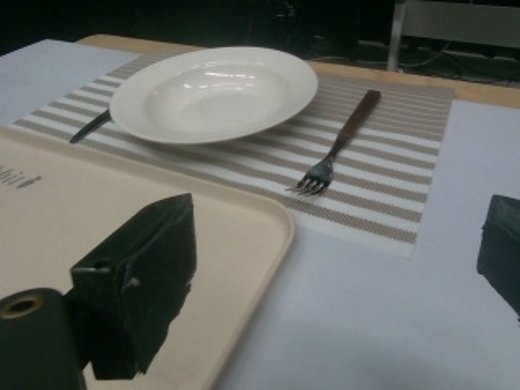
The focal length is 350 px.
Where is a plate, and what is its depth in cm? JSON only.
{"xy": [212, 95], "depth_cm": 41.4}
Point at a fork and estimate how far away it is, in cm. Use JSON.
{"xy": [316, 182], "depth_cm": 30.3}
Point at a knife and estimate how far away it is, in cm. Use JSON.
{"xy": [78, 134], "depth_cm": 37.4}
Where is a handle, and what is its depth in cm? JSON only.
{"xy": [366, 108], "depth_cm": 37.9}
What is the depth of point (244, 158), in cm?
33.4
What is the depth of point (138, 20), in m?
1.40
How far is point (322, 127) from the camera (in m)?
0.37
